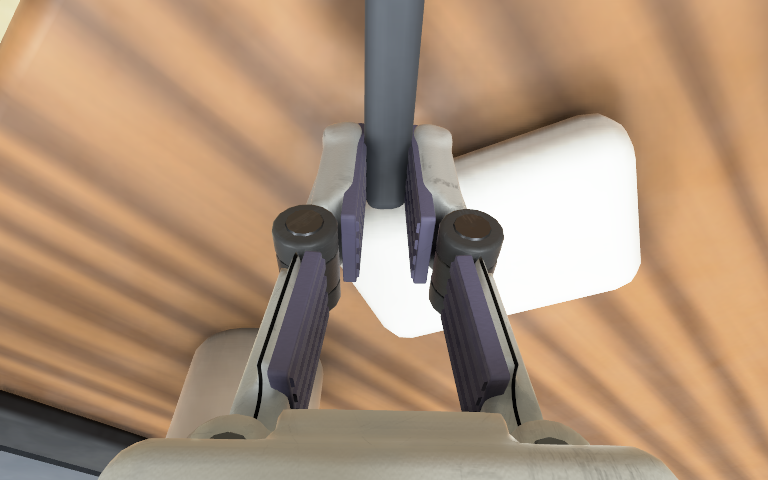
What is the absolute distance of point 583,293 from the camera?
209 mm

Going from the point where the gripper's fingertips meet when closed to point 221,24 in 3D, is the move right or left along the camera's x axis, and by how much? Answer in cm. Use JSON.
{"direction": "left", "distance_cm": 5.8}

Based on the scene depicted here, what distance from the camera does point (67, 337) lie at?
0.294 m

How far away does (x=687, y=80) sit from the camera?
0.571ft

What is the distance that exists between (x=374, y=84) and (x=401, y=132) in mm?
16

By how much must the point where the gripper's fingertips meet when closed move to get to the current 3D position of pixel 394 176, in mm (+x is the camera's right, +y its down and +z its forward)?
(2, -2, 1)

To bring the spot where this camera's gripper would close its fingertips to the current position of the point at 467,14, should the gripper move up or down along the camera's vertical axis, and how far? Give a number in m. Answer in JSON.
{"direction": "up", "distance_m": 0.062}

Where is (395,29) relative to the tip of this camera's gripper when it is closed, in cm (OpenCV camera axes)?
(0.2, -3.3, -2.9)

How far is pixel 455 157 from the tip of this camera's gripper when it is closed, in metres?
0.064

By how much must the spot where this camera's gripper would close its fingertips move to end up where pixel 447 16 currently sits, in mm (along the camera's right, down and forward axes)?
(22, -62, 23)

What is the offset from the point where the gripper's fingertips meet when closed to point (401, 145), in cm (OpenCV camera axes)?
(0.4, -1.0, -0.6)

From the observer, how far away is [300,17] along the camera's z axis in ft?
0.521

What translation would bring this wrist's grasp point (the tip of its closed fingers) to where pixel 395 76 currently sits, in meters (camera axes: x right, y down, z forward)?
(0.002, -0.025, -0.021)

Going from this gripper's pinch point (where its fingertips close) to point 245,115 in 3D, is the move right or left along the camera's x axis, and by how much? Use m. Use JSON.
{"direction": "left", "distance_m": 0.057}

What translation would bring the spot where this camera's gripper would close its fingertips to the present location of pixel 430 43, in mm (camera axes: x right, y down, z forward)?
(16, -55, 29)

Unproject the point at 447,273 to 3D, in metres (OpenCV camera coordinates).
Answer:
(0.015, 0.008, 0.106)

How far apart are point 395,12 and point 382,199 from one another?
0.055 metres

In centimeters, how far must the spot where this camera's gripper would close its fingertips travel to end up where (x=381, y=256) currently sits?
6.1

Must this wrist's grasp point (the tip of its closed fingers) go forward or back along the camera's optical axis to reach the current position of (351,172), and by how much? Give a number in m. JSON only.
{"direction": "back", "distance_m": 0.018}
